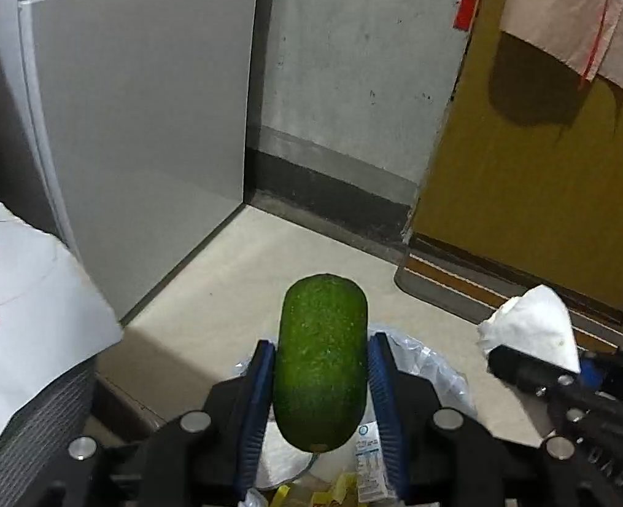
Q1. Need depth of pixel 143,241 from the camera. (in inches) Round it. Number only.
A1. 26

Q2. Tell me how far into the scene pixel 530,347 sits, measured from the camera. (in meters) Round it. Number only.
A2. 0.16

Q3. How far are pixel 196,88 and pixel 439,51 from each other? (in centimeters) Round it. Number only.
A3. 48

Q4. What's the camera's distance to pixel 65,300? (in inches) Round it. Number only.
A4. 7

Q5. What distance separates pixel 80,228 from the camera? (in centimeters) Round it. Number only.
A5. 50

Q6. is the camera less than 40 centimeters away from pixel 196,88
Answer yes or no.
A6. no

